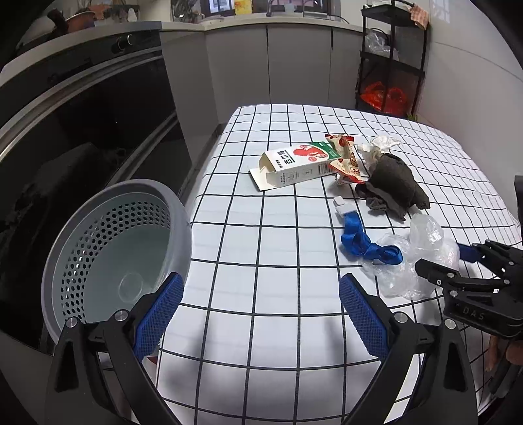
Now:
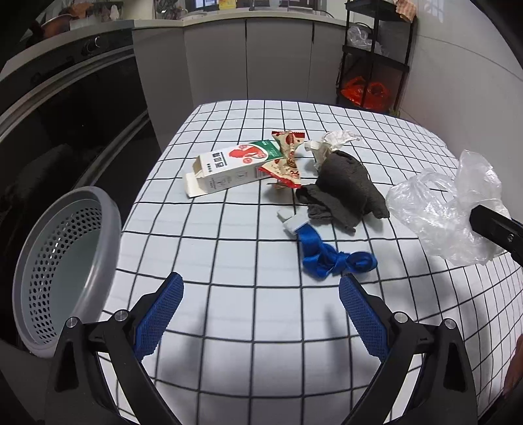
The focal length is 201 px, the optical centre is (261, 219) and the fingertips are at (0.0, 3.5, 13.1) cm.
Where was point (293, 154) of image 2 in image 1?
[353, 155]
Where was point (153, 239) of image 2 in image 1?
[230, 228]
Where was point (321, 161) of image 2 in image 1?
[371, 162]
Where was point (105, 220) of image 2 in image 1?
[173, 210]
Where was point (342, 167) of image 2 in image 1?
[393, 167]
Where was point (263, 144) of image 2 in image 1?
[321, 145]
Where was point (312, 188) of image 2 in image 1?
[368, 184]
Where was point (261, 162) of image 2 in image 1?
[325, 161]
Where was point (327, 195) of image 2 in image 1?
[380, 190]
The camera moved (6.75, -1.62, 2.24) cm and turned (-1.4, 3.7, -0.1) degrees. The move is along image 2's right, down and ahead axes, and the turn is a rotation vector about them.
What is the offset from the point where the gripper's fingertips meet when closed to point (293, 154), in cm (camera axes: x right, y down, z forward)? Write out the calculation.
Match in image 1: (353, 155)
Lens distortion: too large to triangulate
Depth ≈ 21.0 cm
Right of the camera ≈ 3.5 cm
Down from the camera ≈ -7.1 cm
Offset = (right, down, depth) − fingertips = (3.5, -7.1, 21.0) − (0.0, 3.5, 13.1) = (3.5, -10.6, 7.9) cm
Is that point where the fingertips would close? no
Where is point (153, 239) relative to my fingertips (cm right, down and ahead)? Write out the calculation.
Match in image 1: (230, 228)
Lens distortion: too large to triangulate
Depth ≈ 19.1 cm
Right of the camera ≈ -11.5 cm
Down from the camera ≈ 2.1 cm
Offset = (right, down, depth) − fingertips = (-11.5, 2.1, 19.1) − (0.0, 3.5, 13.1) = (-11.5, -1.4, 6.0) cm
Is that point where the fingertips would close? no
